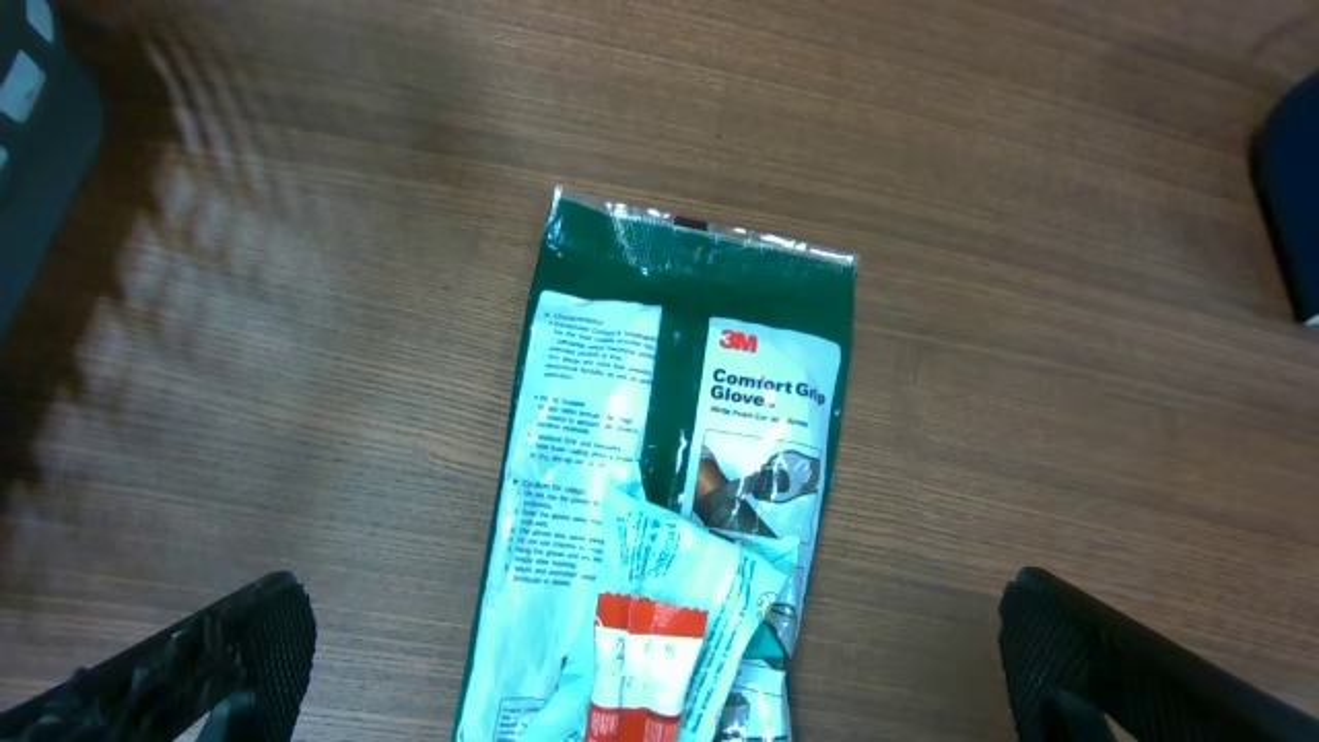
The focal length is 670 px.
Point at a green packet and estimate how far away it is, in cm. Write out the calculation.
Position in the image: (681, 384)
Opposite edges: (504, 464), (819, 518)
Apparent span = sqrt((819 - 504)^2 + (518 - 464)^2) = 320 px
Actual span ≈ 12.6 cm
Distance = focal length * actual span / apparent span = 670 * 12.6 / 320 = 26.4 cm
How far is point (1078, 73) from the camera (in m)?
0.340
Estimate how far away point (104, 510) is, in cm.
24.8
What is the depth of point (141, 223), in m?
0.268
